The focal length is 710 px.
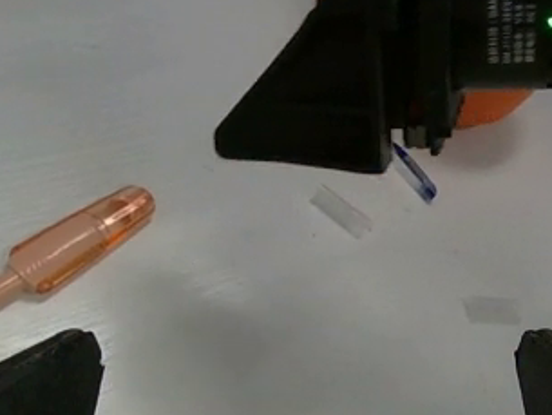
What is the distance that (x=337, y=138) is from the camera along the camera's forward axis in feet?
0.91

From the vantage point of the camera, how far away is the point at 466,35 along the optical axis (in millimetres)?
254

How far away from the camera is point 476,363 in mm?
434

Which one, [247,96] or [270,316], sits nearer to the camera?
[247,96]

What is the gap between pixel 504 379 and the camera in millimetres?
436

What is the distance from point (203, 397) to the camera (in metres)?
0.35

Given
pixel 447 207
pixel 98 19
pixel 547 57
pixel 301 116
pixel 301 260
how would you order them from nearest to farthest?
1. pixel 547 57
2. pixel 301 116
3. pixel 301 260
4. pixel 98 19
5. pixel 447 207

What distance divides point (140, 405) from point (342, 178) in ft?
0.69

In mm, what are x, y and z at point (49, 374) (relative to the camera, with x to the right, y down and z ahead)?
(-40, 29, 126)

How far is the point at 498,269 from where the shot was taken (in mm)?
490

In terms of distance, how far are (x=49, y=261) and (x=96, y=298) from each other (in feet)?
0.10

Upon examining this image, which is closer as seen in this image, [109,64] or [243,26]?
[109,64]

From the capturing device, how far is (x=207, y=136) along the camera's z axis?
17.80 inches

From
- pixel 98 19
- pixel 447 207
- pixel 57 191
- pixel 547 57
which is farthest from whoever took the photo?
pixel 447 207

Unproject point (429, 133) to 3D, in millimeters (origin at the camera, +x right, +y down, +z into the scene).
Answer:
(58, -28, 266)

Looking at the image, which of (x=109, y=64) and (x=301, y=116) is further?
(x=109, y=64)

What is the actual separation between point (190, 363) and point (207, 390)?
0.054ft

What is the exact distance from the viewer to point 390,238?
1.525 ft

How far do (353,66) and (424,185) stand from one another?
25.1 cm

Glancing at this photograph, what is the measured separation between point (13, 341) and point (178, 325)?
0.08m

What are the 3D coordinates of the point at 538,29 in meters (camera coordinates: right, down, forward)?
(0.091, -0.062, 0.245)

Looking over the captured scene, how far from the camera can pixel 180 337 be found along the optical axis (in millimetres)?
368

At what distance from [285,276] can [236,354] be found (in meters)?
0.06
